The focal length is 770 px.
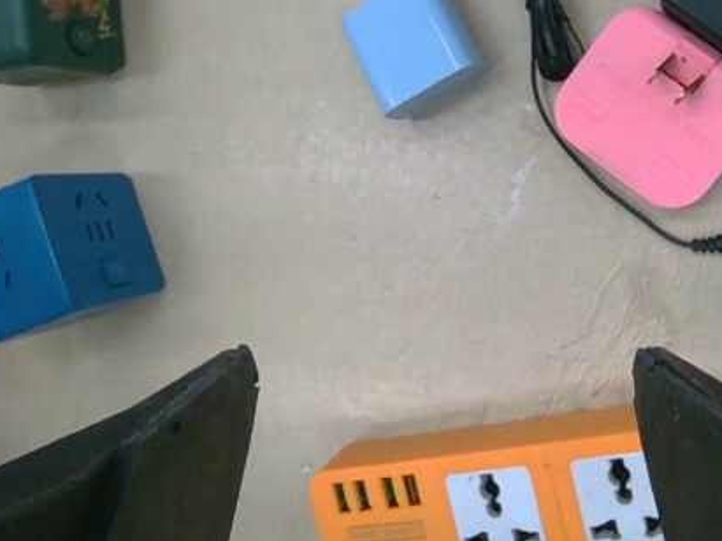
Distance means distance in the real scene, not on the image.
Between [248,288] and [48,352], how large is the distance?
124 mm

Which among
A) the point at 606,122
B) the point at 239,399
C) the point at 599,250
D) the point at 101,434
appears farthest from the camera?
the point at 599,250

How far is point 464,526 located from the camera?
0.967 feet

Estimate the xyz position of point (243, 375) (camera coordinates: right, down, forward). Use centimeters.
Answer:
(-2.1, 1.9, 14.4)

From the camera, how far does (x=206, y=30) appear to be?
13.71 inches

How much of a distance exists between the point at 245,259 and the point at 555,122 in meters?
0.153

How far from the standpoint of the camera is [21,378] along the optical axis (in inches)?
16.56

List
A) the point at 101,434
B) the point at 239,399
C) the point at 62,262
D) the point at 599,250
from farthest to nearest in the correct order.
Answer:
1. the point at 62,262
2. the point at 599,250
3. the point at 239,399
4. the point at 101,434

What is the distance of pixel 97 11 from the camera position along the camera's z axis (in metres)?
0.350

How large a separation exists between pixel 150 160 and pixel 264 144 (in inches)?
2.42

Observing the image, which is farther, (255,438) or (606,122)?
(255,438)

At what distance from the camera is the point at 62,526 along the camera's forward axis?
0.264 feet

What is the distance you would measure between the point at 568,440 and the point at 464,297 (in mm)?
72

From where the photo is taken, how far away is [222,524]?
0.132m

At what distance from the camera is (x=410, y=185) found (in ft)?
1.042

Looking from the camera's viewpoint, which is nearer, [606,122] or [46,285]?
[606,122]

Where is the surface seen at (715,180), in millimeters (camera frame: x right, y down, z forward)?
(125, -32, 254)

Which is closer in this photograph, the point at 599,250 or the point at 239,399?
the point at 239,399

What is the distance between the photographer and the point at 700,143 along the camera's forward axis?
25.3 cm

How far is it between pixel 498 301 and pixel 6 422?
0.912ft

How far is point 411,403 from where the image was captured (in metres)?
0.330

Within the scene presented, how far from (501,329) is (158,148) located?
181 mm

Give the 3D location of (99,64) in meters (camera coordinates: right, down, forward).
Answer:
(-0.116, -0.093, 0.353)
